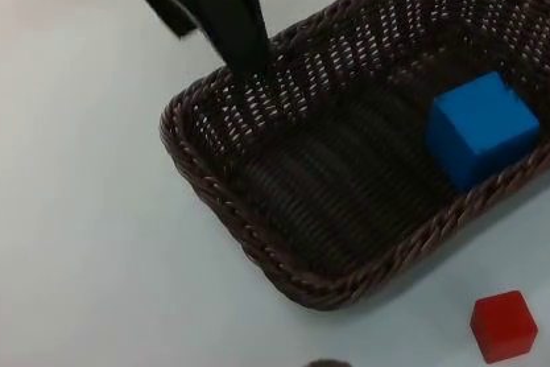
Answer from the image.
> If a list named the basket at <310, 163> as the compact one and the small red block at <504, 328> as the bulky one, would the list contain an error?
1) no
2) yes
2
> From the camera's own point of view, is the small red block at <504, 328> toward its left or right?
1) right
2) left
1
> Scanned at equal distance, which of the basket at <310, 163> or the small red block at <504, 328> would fill more pixels of a time-of-flight sensor's image?
1) the basket
2) the small red block
1
